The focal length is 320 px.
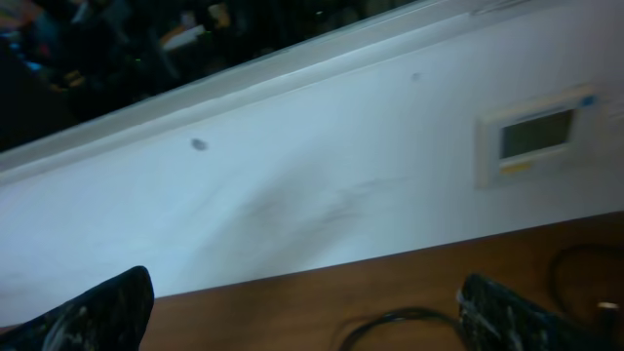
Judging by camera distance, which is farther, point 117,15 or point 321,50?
point 117,15

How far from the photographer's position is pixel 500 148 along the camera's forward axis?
0.41 m

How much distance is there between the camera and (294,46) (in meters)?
0.36

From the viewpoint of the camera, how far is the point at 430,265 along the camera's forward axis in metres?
0.53

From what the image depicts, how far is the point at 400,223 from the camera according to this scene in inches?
20.23

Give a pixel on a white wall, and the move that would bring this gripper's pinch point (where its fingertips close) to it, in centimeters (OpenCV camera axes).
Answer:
(292,185), offset (-2.3, -1.8, 36.4)

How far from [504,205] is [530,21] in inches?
10.91

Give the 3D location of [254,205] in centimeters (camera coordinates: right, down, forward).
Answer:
(-8.3, 4.8, 48.6)

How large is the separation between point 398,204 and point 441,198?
0.06 m

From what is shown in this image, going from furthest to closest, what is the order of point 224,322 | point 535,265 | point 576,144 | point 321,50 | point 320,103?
point 224,322 → point 535,265 → point 576,144 → point 320,103 → point 321,50

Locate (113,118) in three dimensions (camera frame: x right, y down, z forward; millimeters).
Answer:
(-258, -73, 414)

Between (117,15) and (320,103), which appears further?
(117,15)

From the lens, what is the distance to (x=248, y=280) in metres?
0.63

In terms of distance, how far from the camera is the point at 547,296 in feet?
1.46

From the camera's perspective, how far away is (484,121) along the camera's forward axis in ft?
1.25

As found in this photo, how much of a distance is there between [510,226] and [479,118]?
0.24 meters

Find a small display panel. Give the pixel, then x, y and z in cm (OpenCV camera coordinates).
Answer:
[531, 142], at (28.5, -4.0, 40.2)

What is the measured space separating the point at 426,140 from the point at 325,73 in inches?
6.27

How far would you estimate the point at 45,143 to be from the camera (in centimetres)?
44.1
